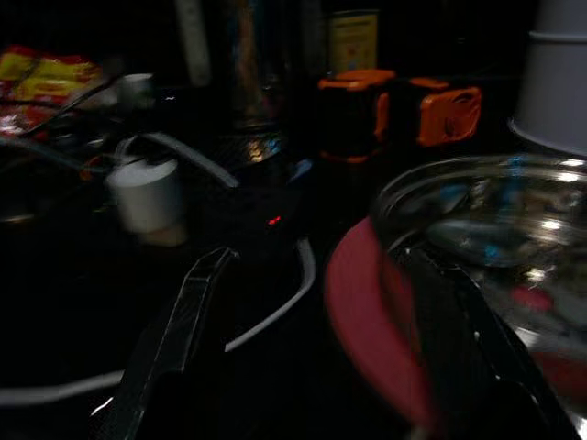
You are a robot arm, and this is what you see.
The surface at (191, 245) — depth? Reply in plain English. -> As far as I can tell, the surface at (191, 245) is 0.229 m from the camera.
What's the z-distance of the surface at (433, 170) from the camera? Reply in plain English. -> From the viewpoint of this photo, the surface at (433, 170) is 0.231 m away.
I need the actual distance from the surface at (433, 170) to the surface at (179, 257), not the on-screen one. Reply in plain English. -> A string stretched from the surface at (433, 170) to the surface at (179, 257) would measure 0.163 m.
The surface at (448, 381) is how far from the camera? Reply in plain English. -> The depth of the surface at (448, 381) is 0.079 m.
delta depth the surface at (179, 257) vs the surface at (348, 308)? Reply in plain English. -> Along the optical axis, the surface at (179, 257) lies beyond the surface at (348, 308) by 0.037 m.
whats closer to the camera the surface at (402, 376) or the surface at (443, 123)
Reply in plain English. -> Comparing how far the surface at (402, 376) and the surface at (443, 123) are from the camera, the nearer is the surface at (402, 376).
Not the pixel distance, the real one: how far is the surface at (448, 381) from the surface at (348, 308)? Reply in plain English. -> Straight-line distance, the surface at (448, 381) to the surface at (348, 308): 0.107 m.
Quick check: how far is the surface at (402, 376) from the surface at (443, 123)? Reply in plain English. -> The Euclidean distance from the surface at (402, 376) to the surface at (443, 123) measures 0.325 m.
